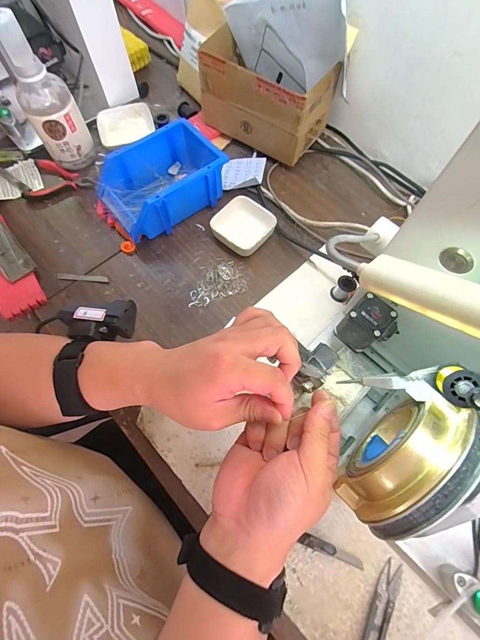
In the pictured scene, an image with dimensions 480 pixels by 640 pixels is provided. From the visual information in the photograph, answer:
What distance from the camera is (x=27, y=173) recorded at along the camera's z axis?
576mm

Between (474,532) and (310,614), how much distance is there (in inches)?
7.73

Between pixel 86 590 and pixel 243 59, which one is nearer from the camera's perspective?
pixel 86 590

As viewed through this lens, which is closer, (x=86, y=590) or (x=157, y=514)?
(x=86, y=590)

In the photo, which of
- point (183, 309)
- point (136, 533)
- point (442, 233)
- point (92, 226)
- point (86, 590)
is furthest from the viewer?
point (92, 226)

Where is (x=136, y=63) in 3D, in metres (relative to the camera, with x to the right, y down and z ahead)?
(-0.222, -0.550, 0.688)

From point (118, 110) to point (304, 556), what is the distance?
78.0cm

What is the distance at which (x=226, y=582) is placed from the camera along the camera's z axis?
0.230 meters

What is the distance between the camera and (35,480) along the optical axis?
264 millimetres

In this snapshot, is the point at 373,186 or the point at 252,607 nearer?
the point at 252,607

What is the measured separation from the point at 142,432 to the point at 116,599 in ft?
0.543

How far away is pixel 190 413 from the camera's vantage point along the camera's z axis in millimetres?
269

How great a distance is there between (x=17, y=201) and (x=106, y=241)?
18.5cm

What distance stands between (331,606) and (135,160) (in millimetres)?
650

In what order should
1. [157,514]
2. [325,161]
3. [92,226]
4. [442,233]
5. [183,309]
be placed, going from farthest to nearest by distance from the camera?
[325,161] > [92,226] > [183,309] > [157,514] > [442,233]

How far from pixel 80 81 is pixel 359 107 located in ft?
1.719

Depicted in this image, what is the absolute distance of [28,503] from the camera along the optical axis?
238 millimetres

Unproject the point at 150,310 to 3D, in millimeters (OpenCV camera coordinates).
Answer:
(-131, -13, 469)

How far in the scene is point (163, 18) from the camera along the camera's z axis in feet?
2.516

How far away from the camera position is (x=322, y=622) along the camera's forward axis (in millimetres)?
334

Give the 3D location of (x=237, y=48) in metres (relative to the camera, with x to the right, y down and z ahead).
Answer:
(-0.005, -0.478, 0.565)

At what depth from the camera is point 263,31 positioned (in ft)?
1.600

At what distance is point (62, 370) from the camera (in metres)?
0.305
